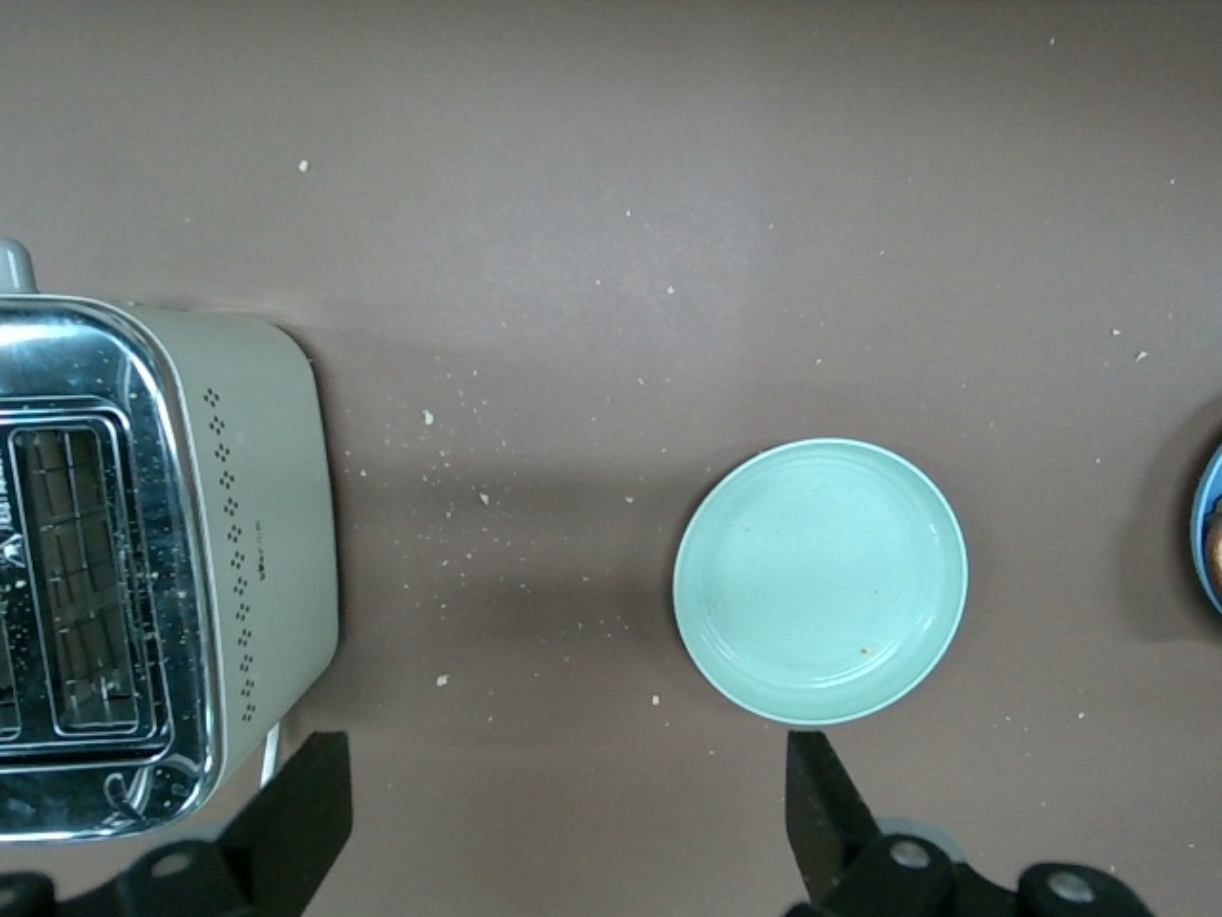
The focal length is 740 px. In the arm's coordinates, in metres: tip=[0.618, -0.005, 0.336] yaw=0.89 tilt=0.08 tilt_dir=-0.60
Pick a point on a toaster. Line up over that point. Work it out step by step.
Toaster: at (172, 602)
Spot straight below the gripper: (599, 473)
Error right in the image ≈ -0.184 m
Error up in the image ≈ -0.020 m
Image right, in the arm's axes = (cos(yaw), sin(yaw)) = (cos(0.89), sin(0.89)) = (0.629, 0.777)
Image up, in the arm's axes = (-sin(yaw), cos(yaw)) = (-0.777, 0.629)
Move = error right × image right + error up × image up = -0.184 × (0.629, 0.777) + (-0.020) × (-0.777, 0.629) = (-0.100, -0.156) m
New position = tip + move = (0.618, -0.005) + (-0.100, -0.156) = (0.518, -0.161) m
Length of the move = √((-0.100)² + (-0.156)²) = 0.185 m
Lined up already (within 0.02 m)? 0.185 ≥ 0.02, so no
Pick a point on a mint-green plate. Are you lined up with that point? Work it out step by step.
Mint-green plate: at (821, 568)
Spot straight below the gripper: (599, 473)
Error right in the image ≈ 0.153 m
Error up in the image ≈ -0.069 m
Image right, in the arm's axes = (cos(yaw), sin(yaw)) = (cos(0.89), sin(0.89)) = (0.629, 0.777)
Image up, in the arm's axes = (-sin(yaw), cos(yaw)) = (-0.777, 0.629)
Move = error right × image right + error up × image up = 0.153 × (0.629, 0.777) + (-0.069) × (-0.777, 0.629) = (0.150, 0.075) m
New position = tip + move = (0.618, -0.005) + (0.150, 0.075) = (0.768, 0.070) m
Length of the move = √(0.150² + 0.075²) = 0.168 m
Lined up (within 0.02 m)? 0.168 ≥ 0.02, so no
